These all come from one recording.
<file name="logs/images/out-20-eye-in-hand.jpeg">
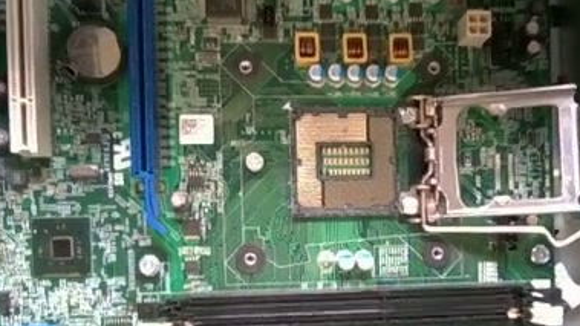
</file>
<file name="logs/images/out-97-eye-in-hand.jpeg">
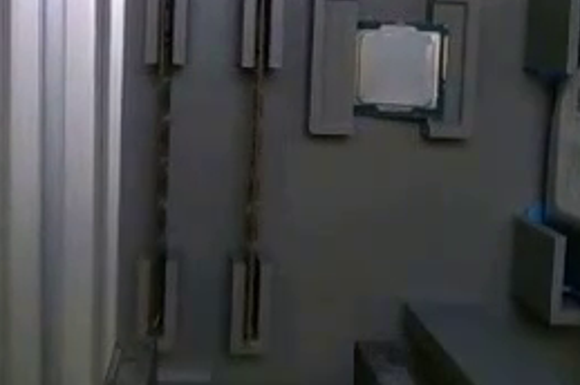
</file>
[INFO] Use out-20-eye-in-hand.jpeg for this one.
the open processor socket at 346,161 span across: 1.6 in
